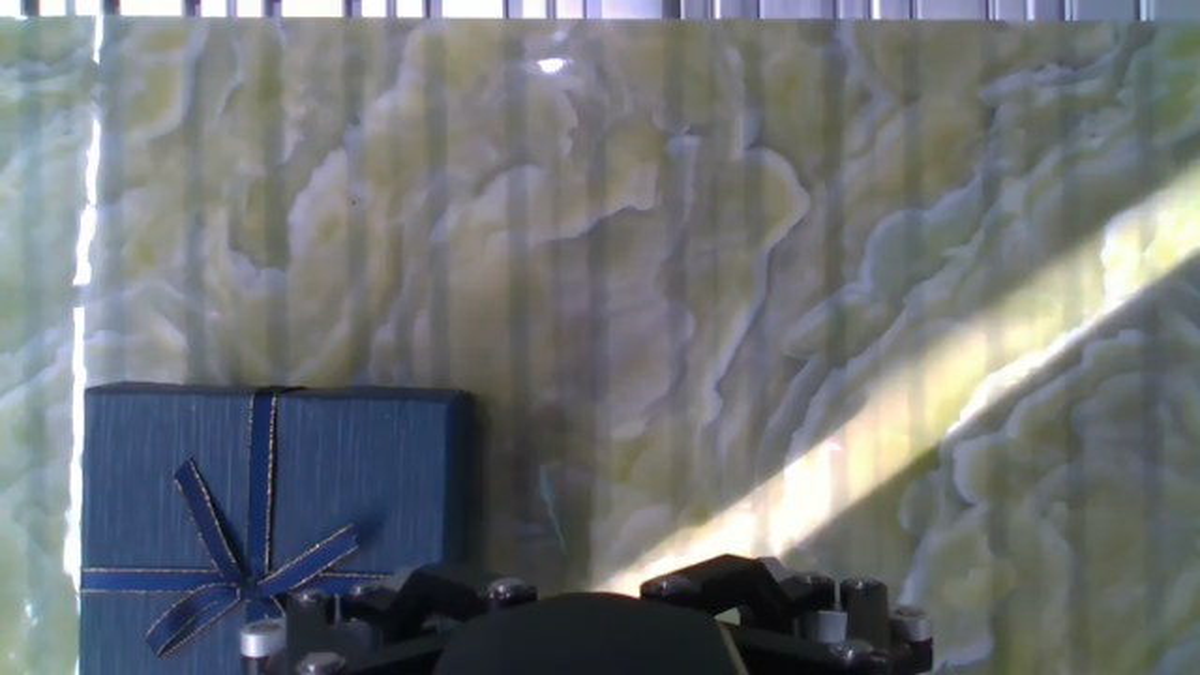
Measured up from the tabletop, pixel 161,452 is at 74 mm.
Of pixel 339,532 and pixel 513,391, pixel 513,391 is lower.
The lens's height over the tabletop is 423 mm.
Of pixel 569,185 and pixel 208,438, pixel 569,185 is lower.
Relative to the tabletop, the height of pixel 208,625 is 74 mm.
